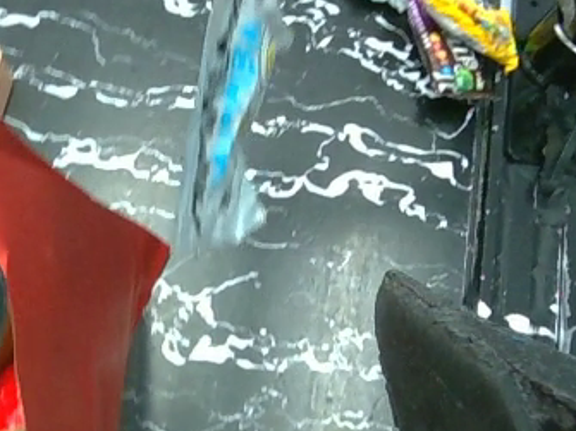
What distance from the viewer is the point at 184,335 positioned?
19.30 inches

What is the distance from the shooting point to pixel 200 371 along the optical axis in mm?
485

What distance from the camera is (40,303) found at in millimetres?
252

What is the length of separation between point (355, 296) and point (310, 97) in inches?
6.55

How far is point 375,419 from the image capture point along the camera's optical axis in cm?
49.8

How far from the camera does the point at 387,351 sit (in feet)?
0.470

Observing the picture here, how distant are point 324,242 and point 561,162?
7.92 inches

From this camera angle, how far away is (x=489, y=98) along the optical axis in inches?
22.65

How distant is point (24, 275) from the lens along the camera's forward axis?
24.5cm

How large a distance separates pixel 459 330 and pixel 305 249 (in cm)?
41.5

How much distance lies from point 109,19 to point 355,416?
0.371 m

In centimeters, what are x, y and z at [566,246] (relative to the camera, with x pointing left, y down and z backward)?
(-21.6, 2.4, -56.1)

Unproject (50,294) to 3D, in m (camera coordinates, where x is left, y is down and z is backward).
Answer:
(0.096, 0.032, -0.264)

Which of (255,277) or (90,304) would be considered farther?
(255,277)

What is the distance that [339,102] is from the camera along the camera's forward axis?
56.5cm

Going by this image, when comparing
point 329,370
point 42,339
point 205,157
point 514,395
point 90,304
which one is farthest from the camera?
point 329,370

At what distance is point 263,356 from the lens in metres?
0.496

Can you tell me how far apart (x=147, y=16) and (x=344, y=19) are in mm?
170

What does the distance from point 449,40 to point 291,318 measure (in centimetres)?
26.2

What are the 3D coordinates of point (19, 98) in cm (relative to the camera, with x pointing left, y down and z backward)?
(21.6, -9.4, -51.9)

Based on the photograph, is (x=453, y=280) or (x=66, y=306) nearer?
(x=66, y=306)

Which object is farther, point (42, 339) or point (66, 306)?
point (66, 306)

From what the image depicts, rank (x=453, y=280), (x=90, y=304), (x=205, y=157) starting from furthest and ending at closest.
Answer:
(x=453, y=280) > (x=90, y=304) > (x=205, y=157)
